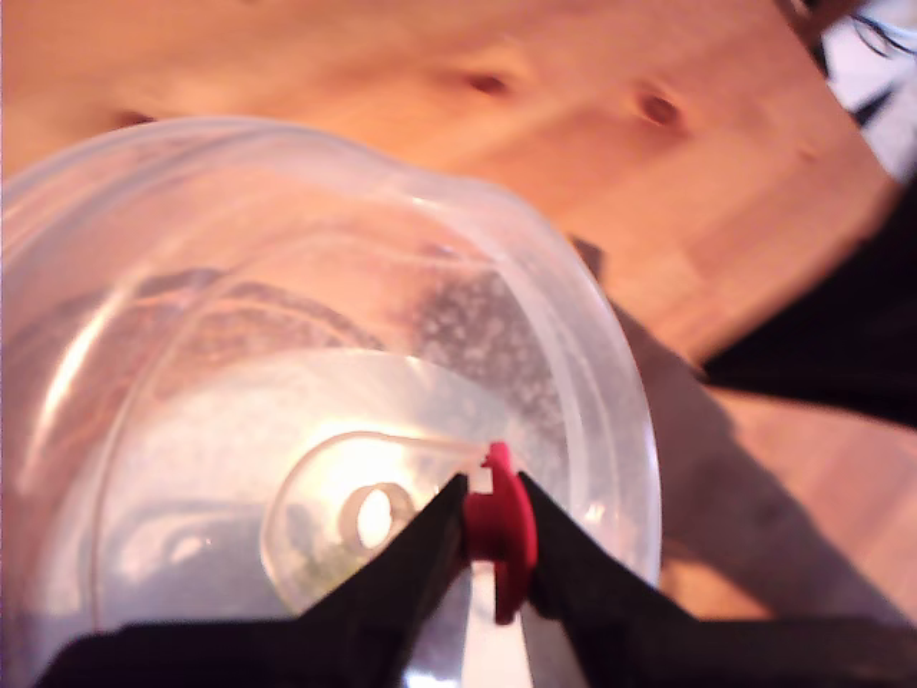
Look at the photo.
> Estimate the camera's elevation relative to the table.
26.1 centimeters.
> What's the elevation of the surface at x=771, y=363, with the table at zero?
12.7 centimeters.
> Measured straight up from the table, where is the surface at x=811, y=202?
0.0 centimeters.
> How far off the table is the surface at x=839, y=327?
14.5 centimeters.
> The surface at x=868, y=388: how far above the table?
13.8 centimeters.
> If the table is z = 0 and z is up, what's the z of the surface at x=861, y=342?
14.9 centimeters.
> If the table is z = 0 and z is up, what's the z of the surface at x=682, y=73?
0.0 centimeters.
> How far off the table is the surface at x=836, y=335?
14.4 centimeters.
